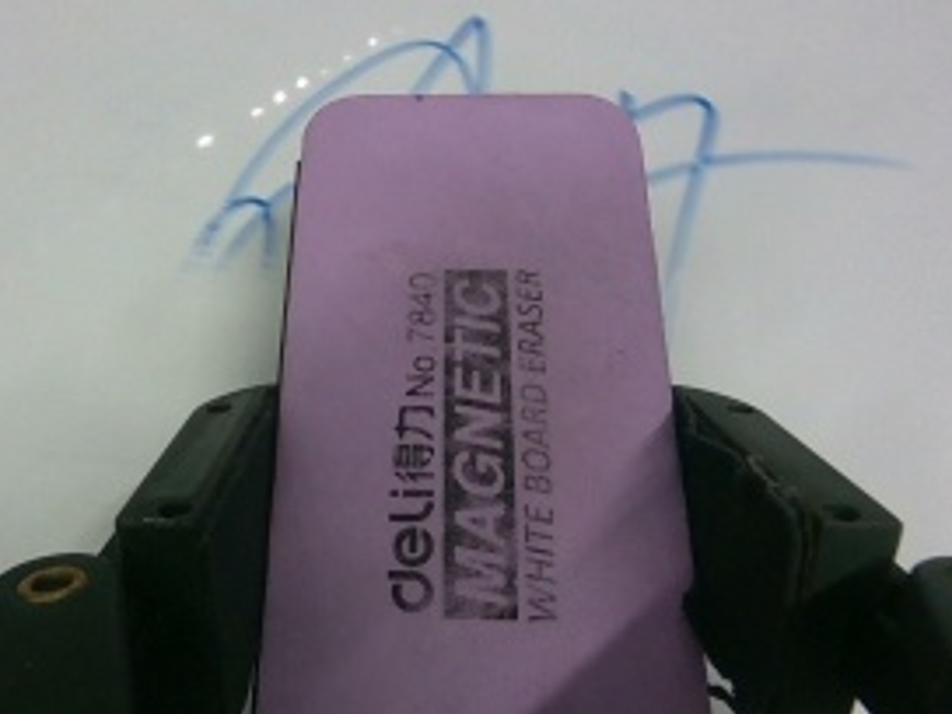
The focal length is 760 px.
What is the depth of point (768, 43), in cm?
15.6
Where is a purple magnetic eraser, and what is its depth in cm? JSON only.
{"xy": [484, 698], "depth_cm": 7.7}
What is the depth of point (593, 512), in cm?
8.3
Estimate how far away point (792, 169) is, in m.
0.144
